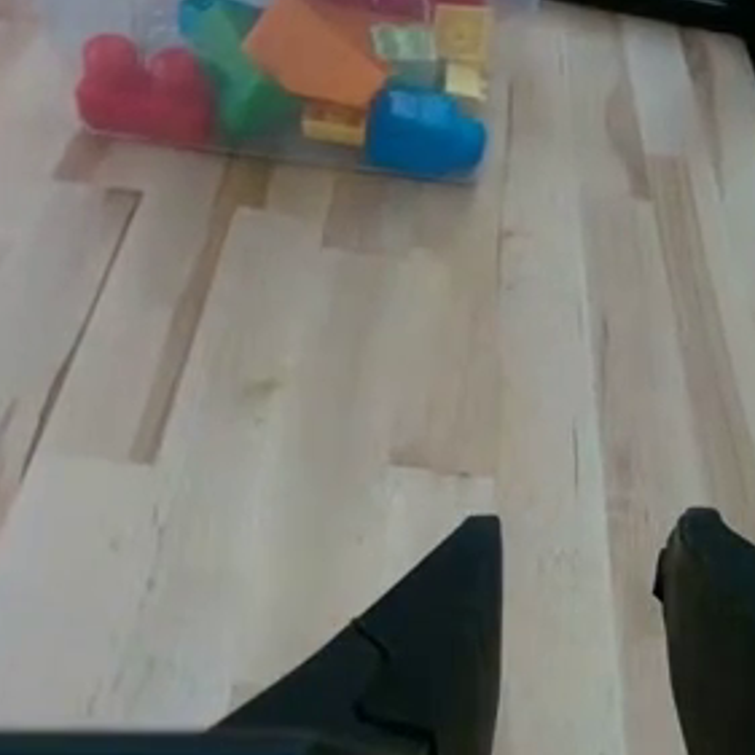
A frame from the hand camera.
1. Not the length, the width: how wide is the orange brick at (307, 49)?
2.4 inches
